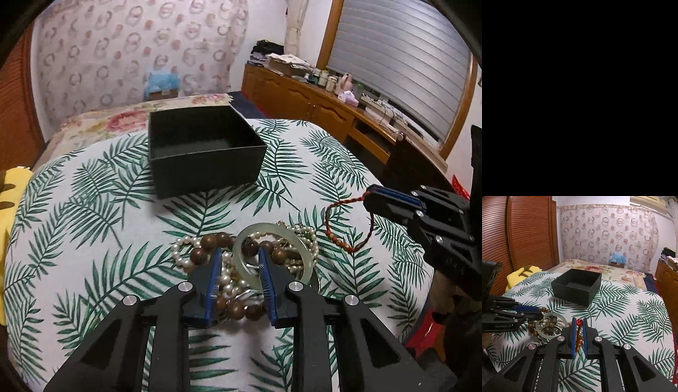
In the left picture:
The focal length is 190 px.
[request] Give the depth of the palm-leaf cloth at [90, 242] relative to the camera.
[reply] The range from the camera to the palm-leaf cloth at [90, 242] is 0.146 metres.
[request] does the point at [197, 104] sit further than 0.5 metres away from the lens
[reply] yes
[request] Report the point-to-point distance between the palm-leaf cloth at [90, 242] and the point at [189, 184].
[reply] Taking depth into account, the palm-leaf cloth at [90, 242] and the point at [189, 184] are 0.131 metres apart.
[request] camera to the point at [317, 67] distance pls
[reply] In camera coordinates, the point at [317, 67] has a depth of 1.427 metres.
[request] Distance of the point at [224, 336] from the lens?
[reply] The distance from the camera to the point at [224, 336] is 0.121 metres.
[request] Please determine whether the point at [325, 88] is closer to the camera than the point at [242, 164].
[reply] no
